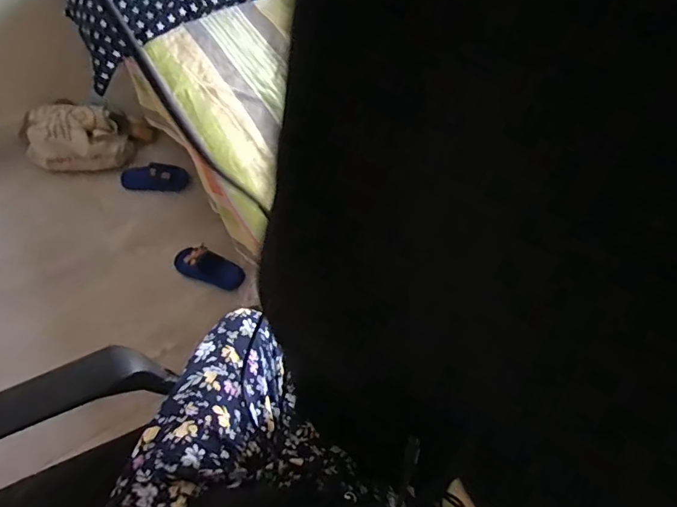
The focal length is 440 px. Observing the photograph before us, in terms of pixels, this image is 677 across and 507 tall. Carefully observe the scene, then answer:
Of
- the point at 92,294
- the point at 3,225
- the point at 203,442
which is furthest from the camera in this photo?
the point at 3,225

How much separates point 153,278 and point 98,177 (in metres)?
0.448

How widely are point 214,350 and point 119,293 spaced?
30.02 inches

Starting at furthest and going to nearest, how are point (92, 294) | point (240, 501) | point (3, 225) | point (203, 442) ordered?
point (3, 225) > point (92, 294) > point (203, 442) > point (240, 501)

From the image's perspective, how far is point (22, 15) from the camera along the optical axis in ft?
4.034

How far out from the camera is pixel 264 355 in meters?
0.673

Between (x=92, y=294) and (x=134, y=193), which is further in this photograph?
(x=134, y=193)

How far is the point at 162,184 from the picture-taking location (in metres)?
1.442

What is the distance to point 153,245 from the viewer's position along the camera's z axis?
4.418ft

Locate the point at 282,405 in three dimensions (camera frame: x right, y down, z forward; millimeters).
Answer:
(-80, 222, 648)

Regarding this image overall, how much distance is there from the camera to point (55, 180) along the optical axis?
1.478 meters

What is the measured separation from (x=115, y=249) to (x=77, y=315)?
0.678 ft

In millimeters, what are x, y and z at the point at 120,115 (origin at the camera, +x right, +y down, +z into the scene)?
(-672, -428, 1450)

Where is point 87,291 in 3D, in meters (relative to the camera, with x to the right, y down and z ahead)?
(-0.699, 0.108, 1.317)

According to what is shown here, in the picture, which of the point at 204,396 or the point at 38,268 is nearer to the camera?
the point at 204,396

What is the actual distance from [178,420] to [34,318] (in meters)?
0.955

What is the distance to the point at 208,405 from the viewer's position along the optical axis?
1.967ft

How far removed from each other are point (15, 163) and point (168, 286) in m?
0.682

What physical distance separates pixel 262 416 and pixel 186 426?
0.098 meters

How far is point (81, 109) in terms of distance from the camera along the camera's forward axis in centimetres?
143.5

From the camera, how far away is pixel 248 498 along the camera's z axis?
52.1cm

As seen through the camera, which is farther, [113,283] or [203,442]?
[113,283]

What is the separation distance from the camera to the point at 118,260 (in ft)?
4.433
